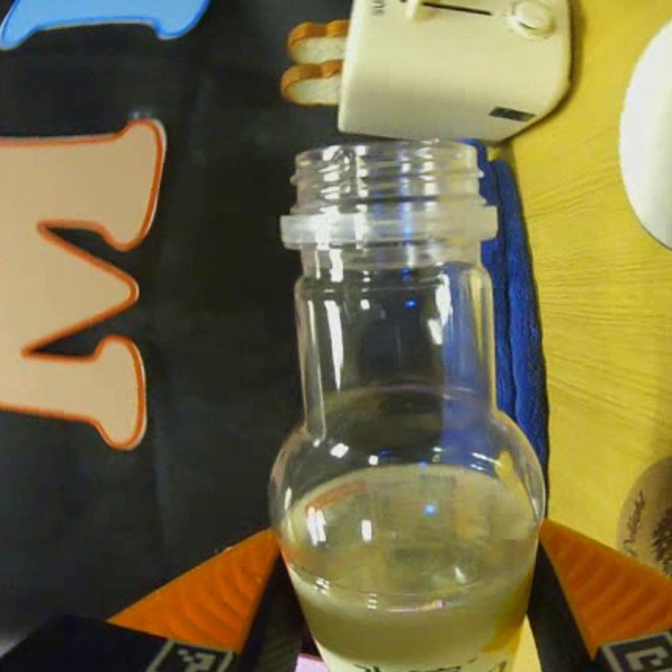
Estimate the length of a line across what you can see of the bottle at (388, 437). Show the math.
Physical size ≈ 4.9 cm
Opposite edges: (289, 437), (525, 437)
Size in pixels = 525 - 289 = 236 px
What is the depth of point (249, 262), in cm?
47.6
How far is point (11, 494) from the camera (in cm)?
40.7
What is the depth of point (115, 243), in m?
0.438
